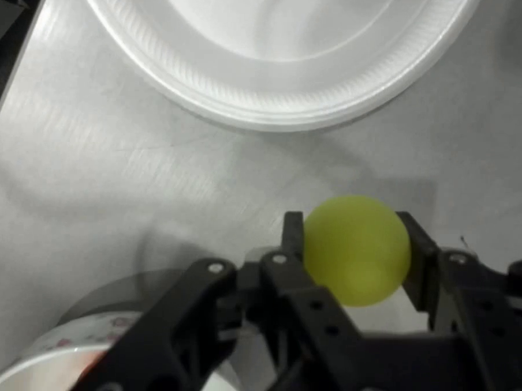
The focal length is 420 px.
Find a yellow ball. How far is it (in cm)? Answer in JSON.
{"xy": [355, 259], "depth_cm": 15.0}
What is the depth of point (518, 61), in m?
0.274
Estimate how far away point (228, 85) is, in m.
0.244
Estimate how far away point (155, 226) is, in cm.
28.8
